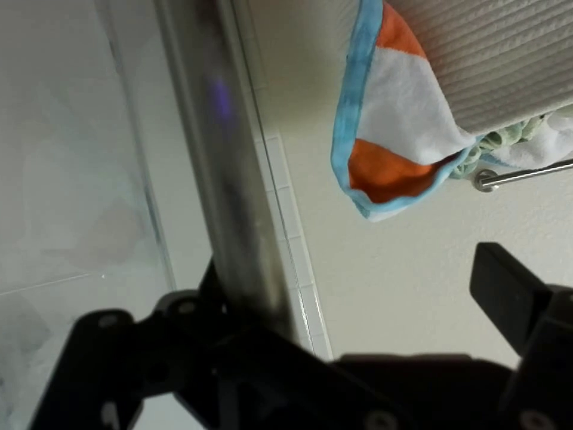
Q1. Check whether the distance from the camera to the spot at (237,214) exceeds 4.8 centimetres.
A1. Yes

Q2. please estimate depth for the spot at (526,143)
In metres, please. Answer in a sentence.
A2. In this image, the depth of the spot at (526,143) is roughly 0.595 metres.

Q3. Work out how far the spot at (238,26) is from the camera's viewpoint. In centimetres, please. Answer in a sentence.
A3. Seen from the camera, the spot at (238,26) lies at a depth of 92.7 centimetres.

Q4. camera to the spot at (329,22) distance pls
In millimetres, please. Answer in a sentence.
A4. The camera is separated from the spot at (329,22) by 912 millimetres.

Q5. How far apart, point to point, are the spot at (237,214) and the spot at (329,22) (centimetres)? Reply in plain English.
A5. Straight-line distance, the spot at (237,214) to the spot at (329,22): 89.5 centimetres.

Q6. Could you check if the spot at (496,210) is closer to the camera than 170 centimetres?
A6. Yes

